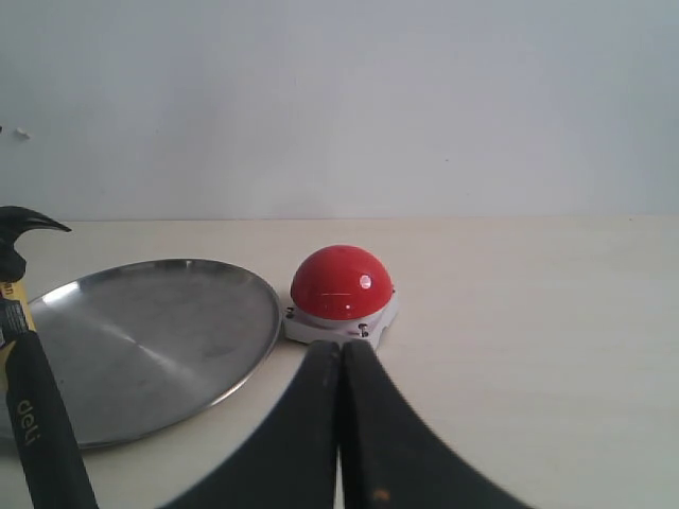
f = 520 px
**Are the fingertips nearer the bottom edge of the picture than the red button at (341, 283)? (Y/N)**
Y

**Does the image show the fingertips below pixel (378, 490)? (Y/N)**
N

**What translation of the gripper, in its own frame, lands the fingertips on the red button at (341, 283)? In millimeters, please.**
7 millimeters right / 125 millimeters down / 306 millimeters forward

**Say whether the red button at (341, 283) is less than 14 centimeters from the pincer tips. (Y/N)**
N

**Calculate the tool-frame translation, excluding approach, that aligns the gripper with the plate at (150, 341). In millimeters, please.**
169 millimeters left / 191 millimeters down

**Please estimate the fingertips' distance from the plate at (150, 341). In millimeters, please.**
~411 millimeters

